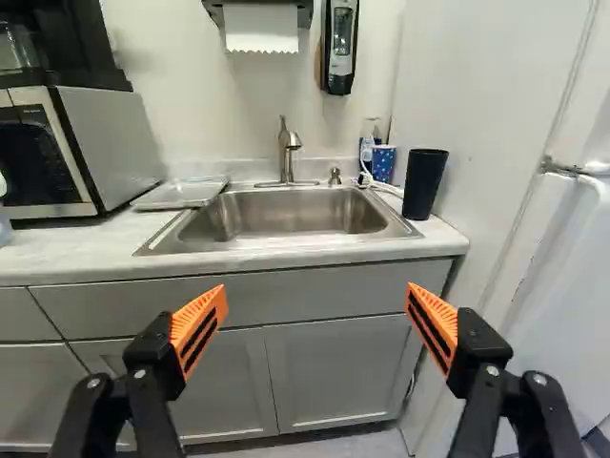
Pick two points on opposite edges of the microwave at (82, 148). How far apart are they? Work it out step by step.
Real span ≈ 31.1 cm
Endpoints: (82, 88), (82, 216)
Span in the image = 216 − 88 = 128 px
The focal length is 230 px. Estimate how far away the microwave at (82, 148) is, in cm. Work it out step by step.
Distance from the camera = focal length × real span / span in the image = 230 × 31.1 / 128 = 55.9 cm
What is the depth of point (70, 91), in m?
0.496
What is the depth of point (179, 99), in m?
0.832
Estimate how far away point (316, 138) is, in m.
0.953
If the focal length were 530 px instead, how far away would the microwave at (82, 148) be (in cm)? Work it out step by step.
Distance from the camera = focal length × real span / span in the image = 530 × 31.1 / 128 = 128.8 cm
